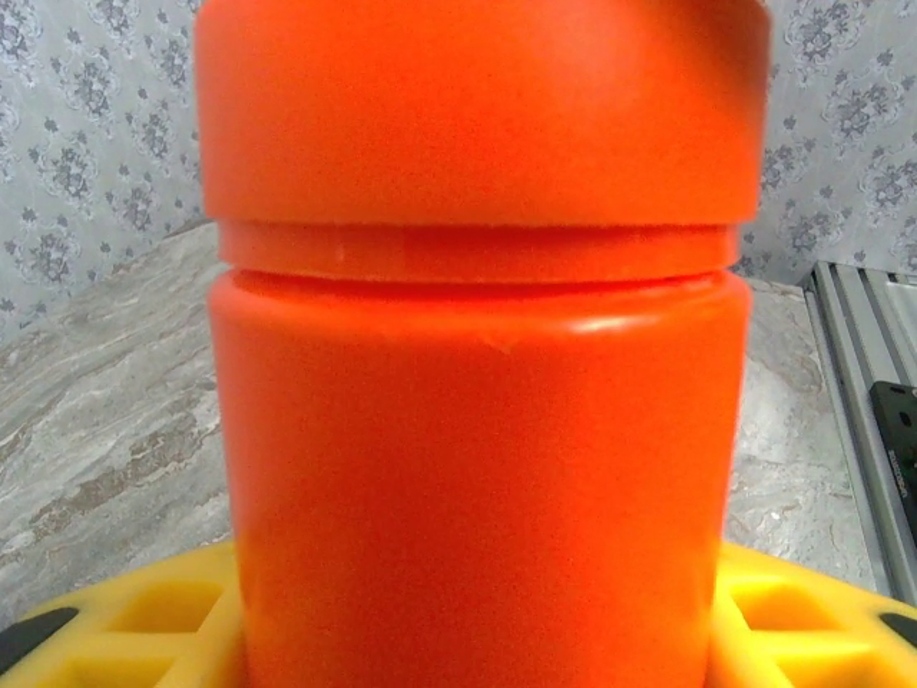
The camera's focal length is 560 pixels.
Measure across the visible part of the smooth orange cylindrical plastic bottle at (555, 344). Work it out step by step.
Real span: about 4.8 cm
Edges: (215, 344), (742, 344)
Span in pixels = 742 - 215 = 527 px
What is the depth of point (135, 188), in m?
0.628
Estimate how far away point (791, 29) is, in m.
0.522
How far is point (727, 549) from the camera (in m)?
0.076
